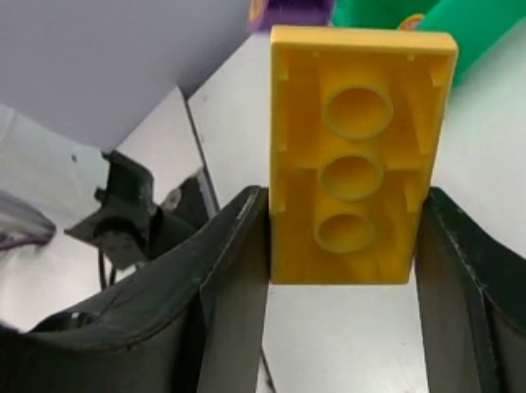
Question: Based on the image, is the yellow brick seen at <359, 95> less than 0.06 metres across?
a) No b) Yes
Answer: b) Yes

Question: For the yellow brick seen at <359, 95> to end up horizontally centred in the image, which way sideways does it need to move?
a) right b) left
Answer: b) left

